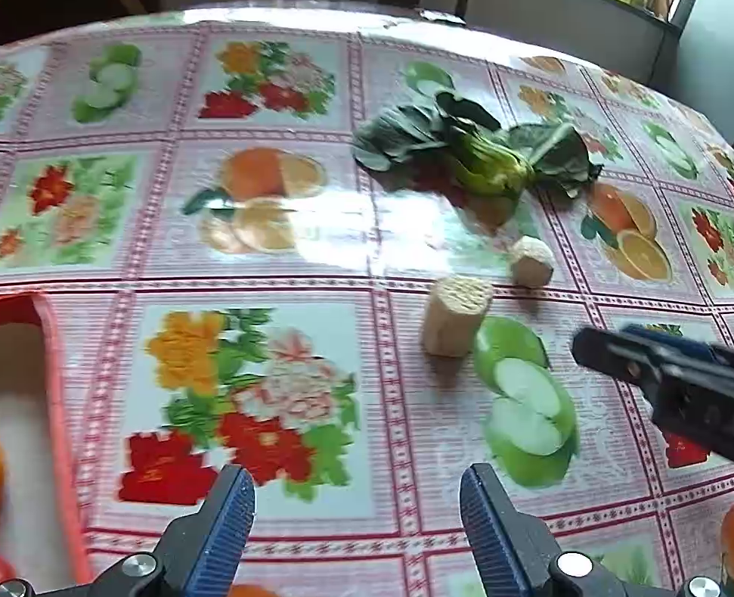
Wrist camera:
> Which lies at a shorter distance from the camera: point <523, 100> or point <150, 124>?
point <150, 124>
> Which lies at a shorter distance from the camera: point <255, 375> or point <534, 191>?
point <255, 375>
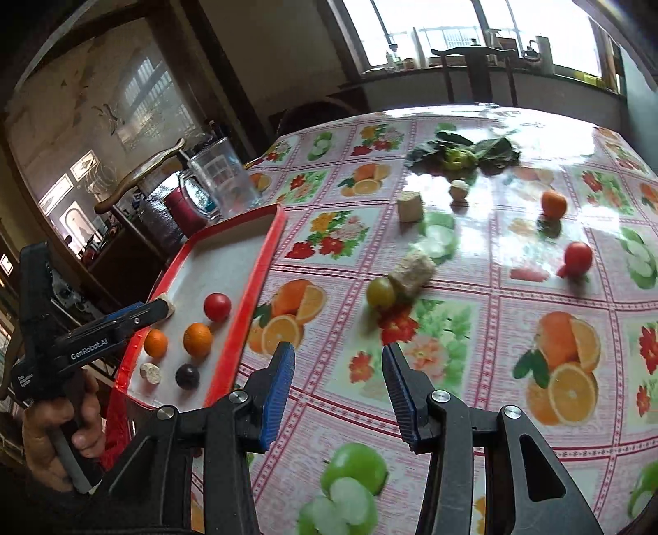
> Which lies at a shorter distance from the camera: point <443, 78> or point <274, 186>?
point <274, 186>
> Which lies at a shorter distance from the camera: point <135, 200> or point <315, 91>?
point <135, 200>
